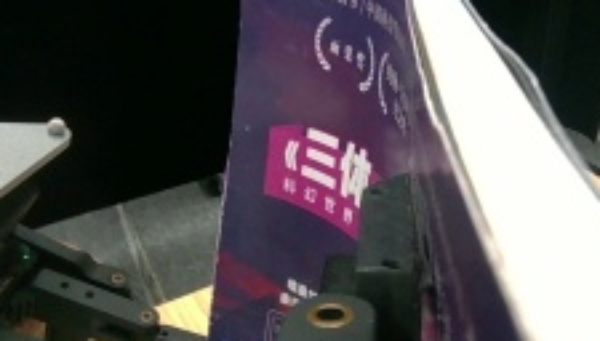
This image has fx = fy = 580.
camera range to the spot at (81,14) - 121 cm.
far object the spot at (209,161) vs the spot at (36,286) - The spot at (209,161).
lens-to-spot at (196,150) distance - 149 cm.
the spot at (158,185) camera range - 150 cm.
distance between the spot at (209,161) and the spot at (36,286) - 129 cm.
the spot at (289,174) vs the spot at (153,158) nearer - The spot at (289,174).
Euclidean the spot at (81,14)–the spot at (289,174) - 115 cm.
